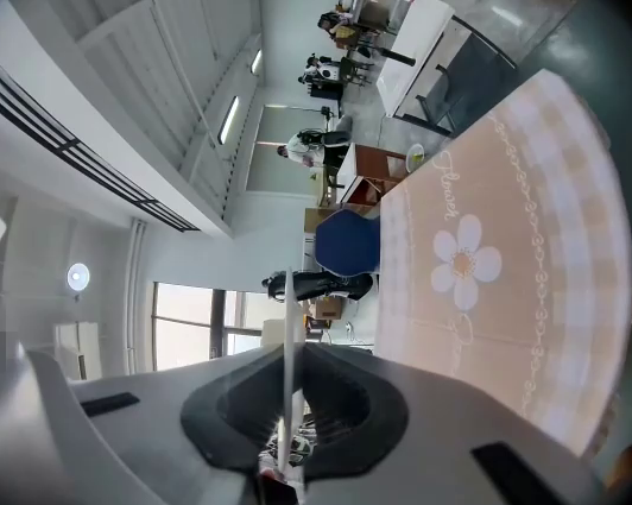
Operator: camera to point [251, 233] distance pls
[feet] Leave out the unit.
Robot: 12.3
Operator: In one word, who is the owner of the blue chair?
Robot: Unknown
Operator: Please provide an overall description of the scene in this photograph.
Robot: The photograph shows a bright indoor workspace, seen sideways through a wide-angle camera, with a gripper in the foreground. A table covered with a peach-coloured cloth bearing a floral design and a checked border stands beside the gripper. Desks, chairs, boxes and several people can be seen in the background.
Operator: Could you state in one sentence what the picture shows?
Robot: The picture shows a wide-angle, sideways view of an indoor workspace, with a gripper in front of a table covered by a patterned cloth.
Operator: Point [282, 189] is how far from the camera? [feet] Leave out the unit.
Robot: 13.5
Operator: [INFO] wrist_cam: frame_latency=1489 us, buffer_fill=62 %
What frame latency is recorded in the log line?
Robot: 1489 us
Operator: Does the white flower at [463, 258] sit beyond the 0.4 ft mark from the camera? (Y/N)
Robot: Y.
